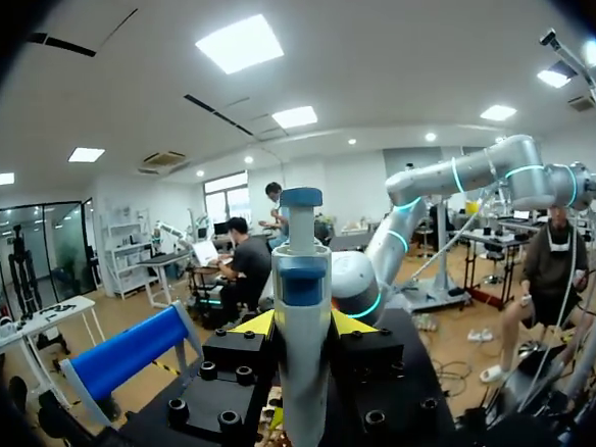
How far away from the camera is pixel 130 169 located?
3488 millimetres

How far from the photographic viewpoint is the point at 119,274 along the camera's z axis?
3.140 m

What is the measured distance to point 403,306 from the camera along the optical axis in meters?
1.700

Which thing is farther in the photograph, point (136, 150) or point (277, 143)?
point (277, 143)

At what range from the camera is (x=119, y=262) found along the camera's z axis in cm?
316.9

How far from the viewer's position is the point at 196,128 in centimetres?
275.9

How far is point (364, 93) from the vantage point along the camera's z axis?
2.438m

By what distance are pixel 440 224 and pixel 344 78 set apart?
2012mm

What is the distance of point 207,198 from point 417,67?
623.9 centimetres

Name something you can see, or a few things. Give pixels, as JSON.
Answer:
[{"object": "white-and-blue pipette", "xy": [301, 271]}]

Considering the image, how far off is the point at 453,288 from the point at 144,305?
4486mm

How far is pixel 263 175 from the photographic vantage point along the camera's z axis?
18.972 feet

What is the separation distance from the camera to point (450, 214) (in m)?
4.366

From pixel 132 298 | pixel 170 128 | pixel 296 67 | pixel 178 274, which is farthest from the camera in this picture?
pixel 178 274

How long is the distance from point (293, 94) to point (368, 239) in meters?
2.010

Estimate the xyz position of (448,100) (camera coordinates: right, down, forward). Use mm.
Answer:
(2283, -1917, 2321)

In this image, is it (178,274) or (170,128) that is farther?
(178,274)

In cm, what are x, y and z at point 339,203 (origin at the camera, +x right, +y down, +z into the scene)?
(103.9, -50.3, 538.2)
